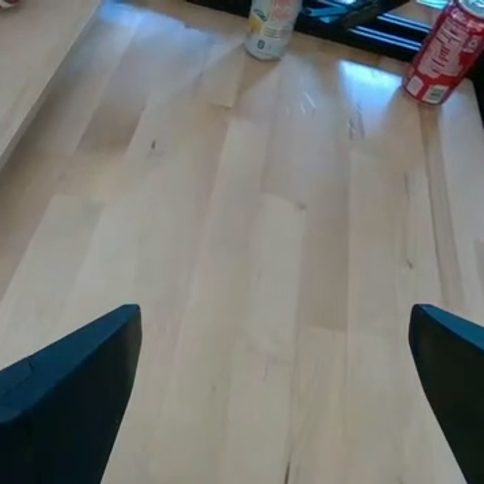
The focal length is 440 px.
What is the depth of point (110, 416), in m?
0.088
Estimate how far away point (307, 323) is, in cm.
37.3
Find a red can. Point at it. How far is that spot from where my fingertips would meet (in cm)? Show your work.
Where the fingertips would meet: pixel (271, 322), depth: about 11.0 cm
Red can: pixel (452, 47), depth: about 49.5 cm
Ahead = object depth - fingertip depth = 49.5 - 11.0 = 38.5 cm
Right of the fingertips: about 24.4 cm
Down from the fingertips: about -24.7 cm
Distance = sqrt(ahead^2 + right^2 + down^2) = sqrt(38.5^2 + 24.4^2 + (-24.7)^2) = 51.8 cm
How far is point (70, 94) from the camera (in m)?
0.462
